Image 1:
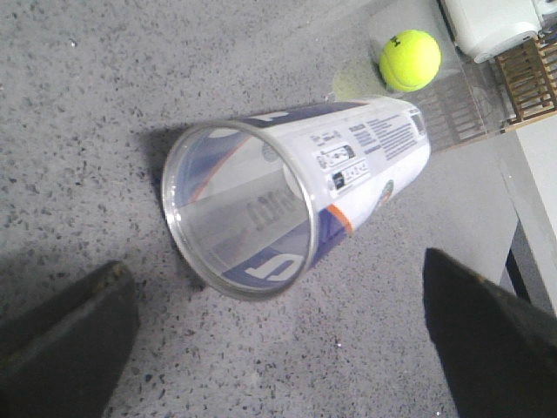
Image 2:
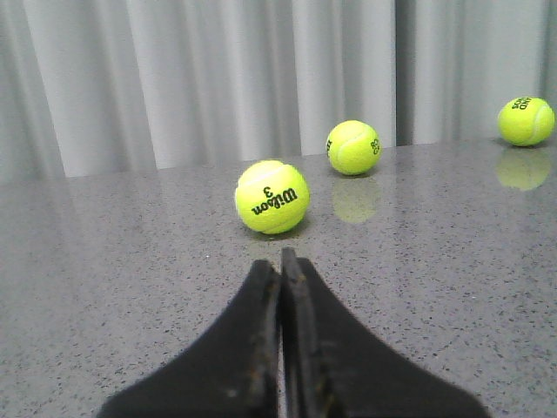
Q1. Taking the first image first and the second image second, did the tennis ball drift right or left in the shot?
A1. Left

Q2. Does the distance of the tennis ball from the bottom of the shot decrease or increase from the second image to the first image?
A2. Increase

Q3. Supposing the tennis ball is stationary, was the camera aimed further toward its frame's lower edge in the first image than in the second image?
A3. Yes

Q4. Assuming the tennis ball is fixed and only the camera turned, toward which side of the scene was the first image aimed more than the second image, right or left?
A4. Left

